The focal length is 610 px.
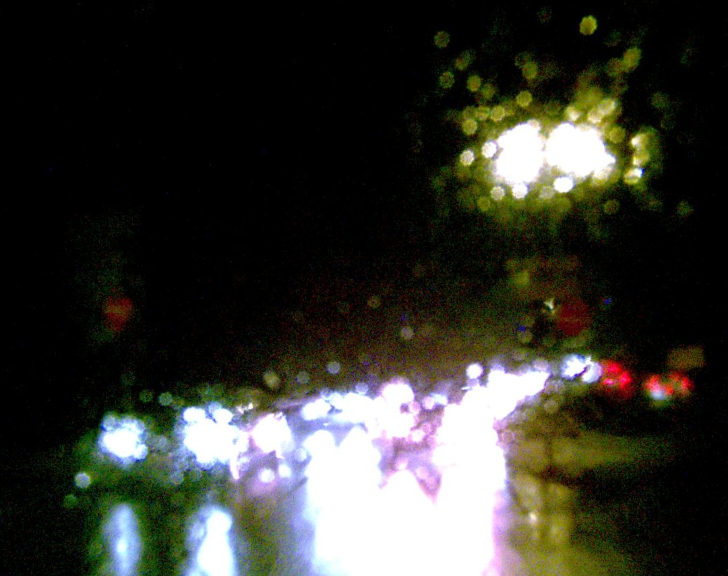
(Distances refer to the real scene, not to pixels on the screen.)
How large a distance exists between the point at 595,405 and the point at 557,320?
12.7ft

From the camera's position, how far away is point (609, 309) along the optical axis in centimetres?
1277

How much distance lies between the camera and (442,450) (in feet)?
42.2

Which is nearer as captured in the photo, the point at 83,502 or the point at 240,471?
the point at 83,502

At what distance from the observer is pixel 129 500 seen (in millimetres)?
8635

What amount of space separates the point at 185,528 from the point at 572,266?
31.7ft

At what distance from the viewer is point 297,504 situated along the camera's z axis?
8163mm

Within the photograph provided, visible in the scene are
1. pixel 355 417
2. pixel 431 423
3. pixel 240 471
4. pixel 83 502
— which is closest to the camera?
pixel 83 502

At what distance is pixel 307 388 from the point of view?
1830 inches

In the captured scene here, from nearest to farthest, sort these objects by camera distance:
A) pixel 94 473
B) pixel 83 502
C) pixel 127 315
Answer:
1. pixel 83 502
2. pixel 94 473
3. pixel 127 315

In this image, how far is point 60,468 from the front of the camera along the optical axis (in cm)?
1271

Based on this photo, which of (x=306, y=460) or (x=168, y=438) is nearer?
(x=168, y=438)

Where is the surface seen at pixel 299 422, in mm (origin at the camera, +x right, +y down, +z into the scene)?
(-2584, 5386, 24196)

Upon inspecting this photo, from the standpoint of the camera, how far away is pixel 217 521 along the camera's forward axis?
7.27 meters

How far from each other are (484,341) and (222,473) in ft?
21.7

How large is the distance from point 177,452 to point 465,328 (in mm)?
6924

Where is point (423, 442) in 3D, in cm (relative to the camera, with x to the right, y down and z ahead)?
(130, 332, 1294)

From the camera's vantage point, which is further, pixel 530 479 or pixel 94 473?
pixel 94 473

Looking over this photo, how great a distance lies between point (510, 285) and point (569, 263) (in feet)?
4.21

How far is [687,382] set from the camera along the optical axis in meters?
31.7

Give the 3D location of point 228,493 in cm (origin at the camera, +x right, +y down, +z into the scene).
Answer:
(-212, 316, 916)

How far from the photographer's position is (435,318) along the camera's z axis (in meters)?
13.6

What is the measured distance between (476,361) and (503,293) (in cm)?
155
